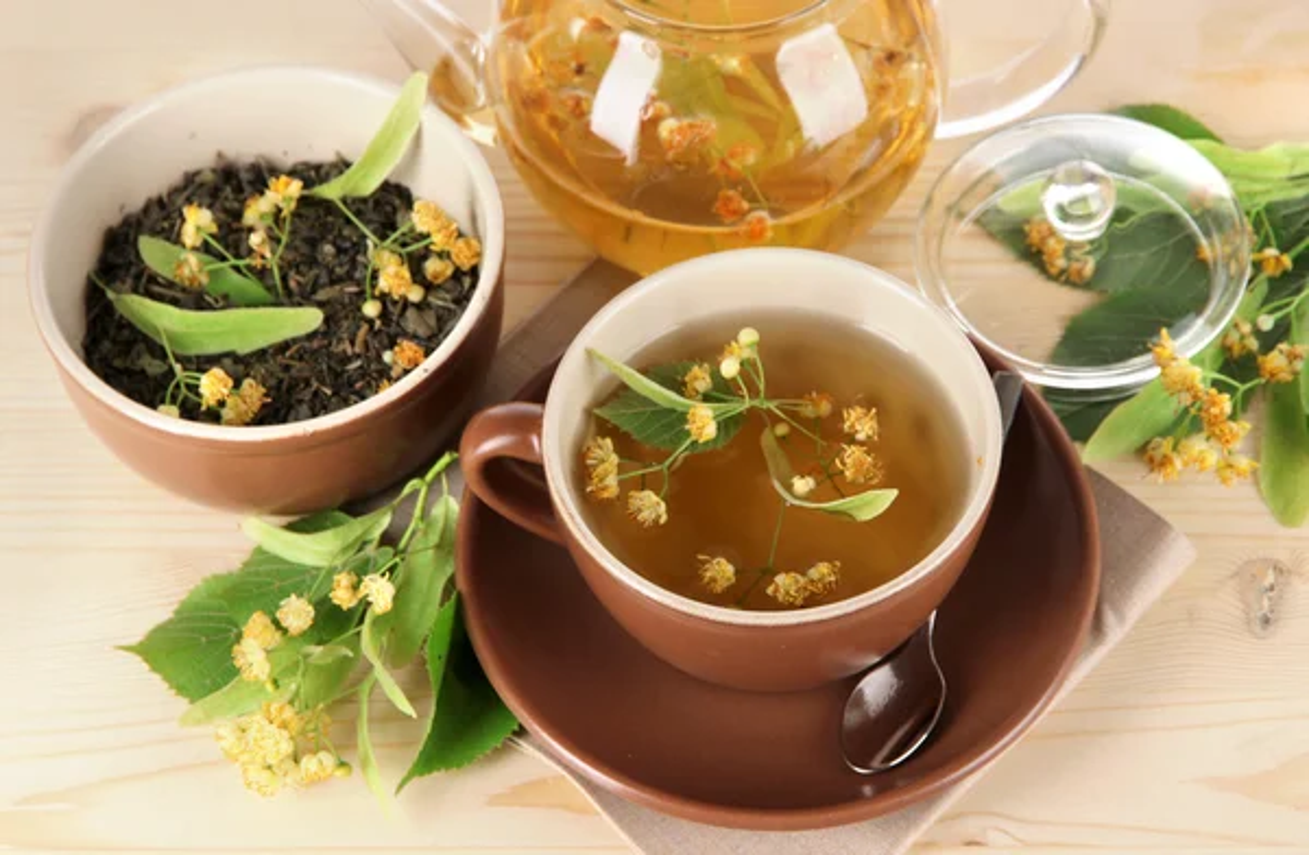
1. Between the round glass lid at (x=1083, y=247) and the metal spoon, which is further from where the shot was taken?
The round glass lid.
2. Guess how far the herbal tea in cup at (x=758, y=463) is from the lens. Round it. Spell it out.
Fifty-nine centimetres.
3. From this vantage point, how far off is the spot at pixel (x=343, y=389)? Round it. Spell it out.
Sixty-two centimetres.
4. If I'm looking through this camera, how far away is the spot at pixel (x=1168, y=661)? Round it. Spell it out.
Sixty-one centimetres.
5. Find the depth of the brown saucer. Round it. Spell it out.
Fifty-seven centimetres.
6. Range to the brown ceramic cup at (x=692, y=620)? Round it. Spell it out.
Fifty-three centimetres.
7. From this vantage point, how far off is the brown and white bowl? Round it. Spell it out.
Sixty-six centimetres.
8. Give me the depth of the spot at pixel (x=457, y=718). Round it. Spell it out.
Fifty-nine centimetres.
